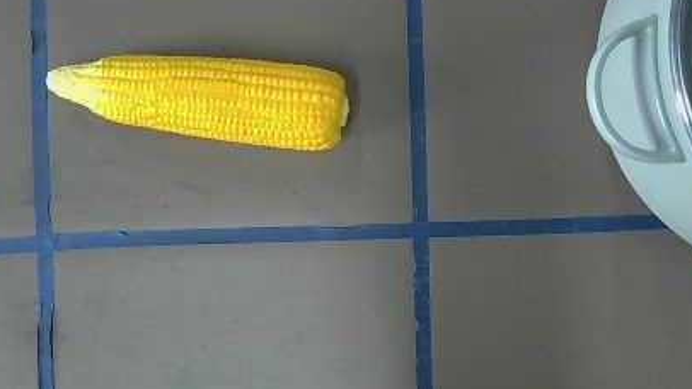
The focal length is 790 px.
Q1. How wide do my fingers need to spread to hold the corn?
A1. ~4.6 cm.

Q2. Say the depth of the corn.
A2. ~45.6 cm.

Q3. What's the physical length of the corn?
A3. ~18.4 cm.

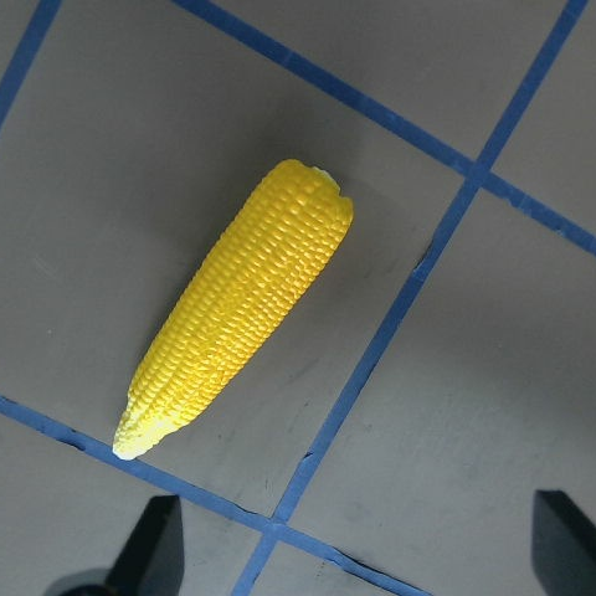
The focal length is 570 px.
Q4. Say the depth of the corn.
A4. ~27.0 cm.

